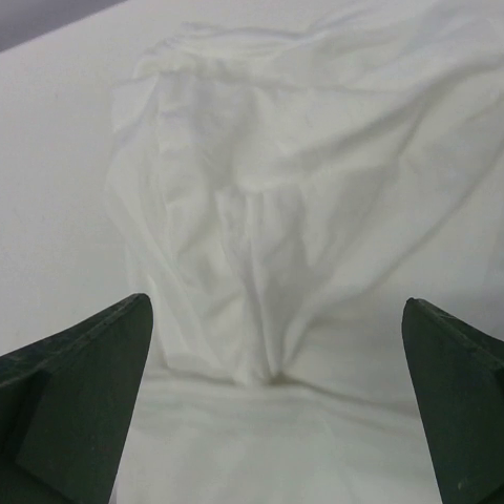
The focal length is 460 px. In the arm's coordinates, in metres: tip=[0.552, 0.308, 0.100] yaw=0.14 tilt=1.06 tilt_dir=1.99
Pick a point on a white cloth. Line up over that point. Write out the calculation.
White cloth: at (368, 162)
Going straight down, the gripper lands at: (351, 306)
Gap right in the picture: about 0.011 m
Gap up in the picture: about 0.069 m
Picture right, in the arm's axes = (cos(yaw), sin(yaw)) = (cos(0.14), sin(0.14)) = (0.990, 0.140)
Picture up, in the arm's axes = (-sin(yaw), cos(yaw)) = (-0.140, 0.990)
Move = gap right * picture right + gap up * picture up = 0.011 * (0.990, 0.140) + 0.069 * (-0.140, 0.990) = (0.001, 0.070) m
Target = tip + move = (0.552, 0.308) + (0.001, 0.070) = (0.553, 0.378) m
Distance to move = sqrt(0.001^2 + 0.070^2) = 0.070 m
Lined up to begin with (within 0.02 m)? 0.070 >= 0.02, so no
